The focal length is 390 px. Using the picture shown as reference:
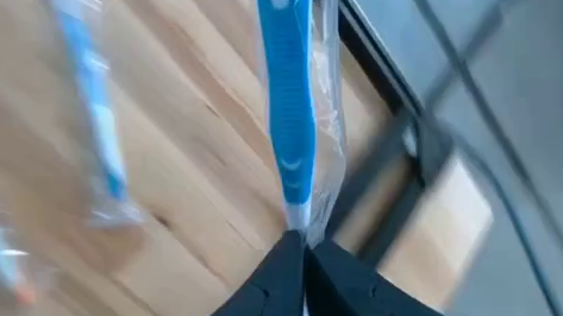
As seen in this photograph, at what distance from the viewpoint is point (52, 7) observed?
23.2cm

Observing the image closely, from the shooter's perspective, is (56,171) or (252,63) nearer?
(56,171)

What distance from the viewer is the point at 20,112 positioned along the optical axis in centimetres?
21.9

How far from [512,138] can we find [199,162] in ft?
7.29

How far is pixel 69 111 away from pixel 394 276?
0.29m

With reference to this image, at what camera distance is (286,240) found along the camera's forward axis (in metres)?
0.10

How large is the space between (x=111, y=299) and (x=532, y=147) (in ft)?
8.09

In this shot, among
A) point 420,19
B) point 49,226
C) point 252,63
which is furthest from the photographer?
point 420,19

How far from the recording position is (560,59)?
94.58 inches

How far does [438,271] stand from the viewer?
38.6cm

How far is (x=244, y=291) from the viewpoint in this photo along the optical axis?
2.66 inches

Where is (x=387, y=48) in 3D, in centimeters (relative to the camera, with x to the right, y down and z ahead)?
(9.7, -10.0, 35.9)

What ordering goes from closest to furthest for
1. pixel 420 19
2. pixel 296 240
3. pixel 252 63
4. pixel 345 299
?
pixel 345 299 < pixel 296 240 < pixel 252 63 < pixel 420 19

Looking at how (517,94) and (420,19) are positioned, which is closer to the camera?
(420,19)

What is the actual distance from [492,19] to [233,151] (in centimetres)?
221.0

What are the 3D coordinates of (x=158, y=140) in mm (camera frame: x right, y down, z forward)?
(-84, -12, 260)

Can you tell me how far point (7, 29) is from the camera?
21.9cm

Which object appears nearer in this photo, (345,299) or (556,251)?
(345,299)

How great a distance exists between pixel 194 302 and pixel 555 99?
2.72 meters

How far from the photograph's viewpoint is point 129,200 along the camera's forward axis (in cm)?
24.6

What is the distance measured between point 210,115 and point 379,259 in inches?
7.45

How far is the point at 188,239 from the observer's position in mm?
264

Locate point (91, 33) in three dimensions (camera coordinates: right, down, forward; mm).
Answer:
(-121, -79, 242)
